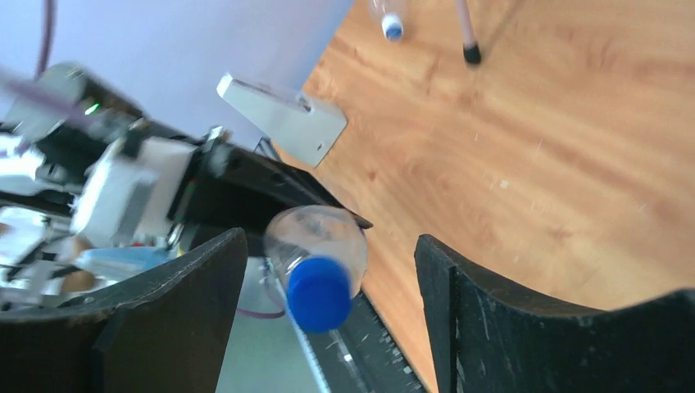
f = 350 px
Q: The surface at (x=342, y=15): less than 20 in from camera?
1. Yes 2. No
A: 2
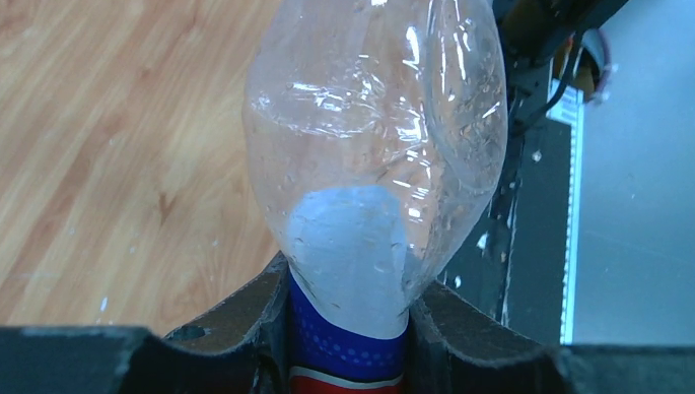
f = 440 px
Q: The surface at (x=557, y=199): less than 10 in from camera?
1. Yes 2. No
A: 2
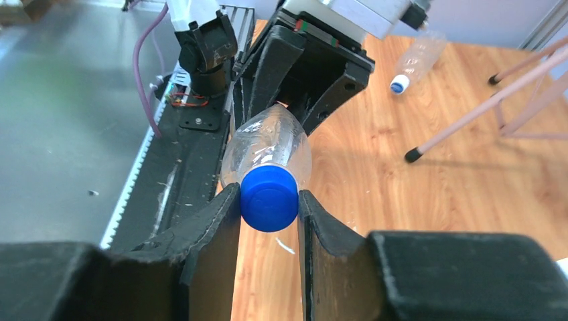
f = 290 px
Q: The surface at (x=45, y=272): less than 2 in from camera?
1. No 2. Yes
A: 2
